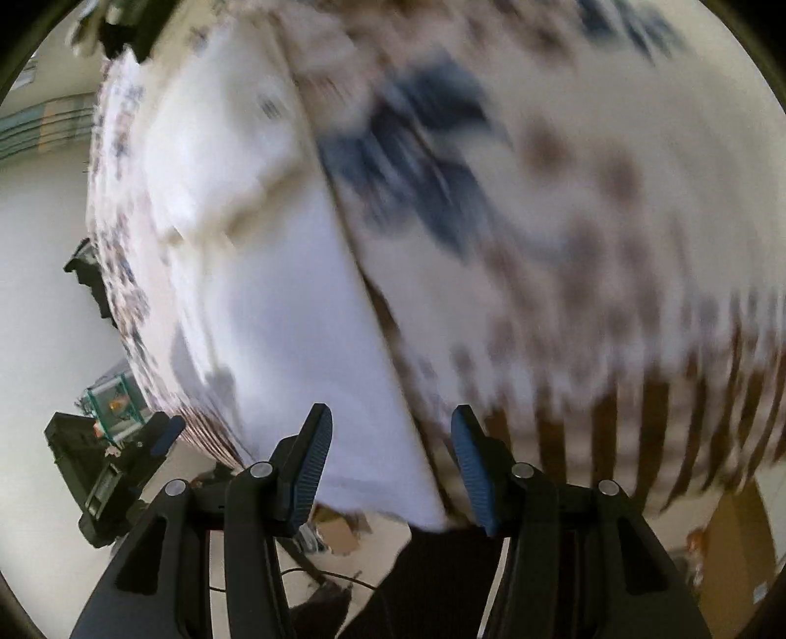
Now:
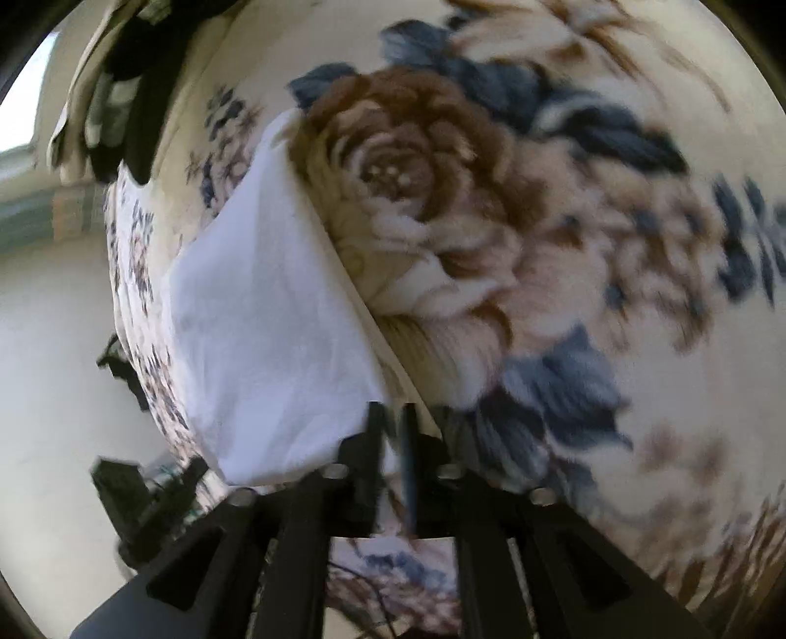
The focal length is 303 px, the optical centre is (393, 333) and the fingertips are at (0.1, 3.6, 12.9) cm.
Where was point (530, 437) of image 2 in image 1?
[407, 138]
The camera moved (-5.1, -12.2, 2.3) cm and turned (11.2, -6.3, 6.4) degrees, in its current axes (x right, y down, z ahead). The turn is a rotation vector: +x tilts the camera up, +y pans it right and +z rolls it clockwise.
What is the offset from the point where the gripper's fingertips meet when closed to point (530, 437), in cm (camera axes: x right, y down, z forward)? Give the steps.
Same point in image 1: (407, 138)
Lens distortion: too large to triangulate
Depth by eye ~ 12.7 cm
Right of the camera ~ 6.5 cm
Down from the camera ~ 4.9 cm
From the fingertips = (right, down, depth) - fingertips = (6.5, 4.9, 12.7) - (0.1, 3.6, 12.9) = (6.4, 1.3, -0.2) cm
Would closing now pinch that exact spot? no
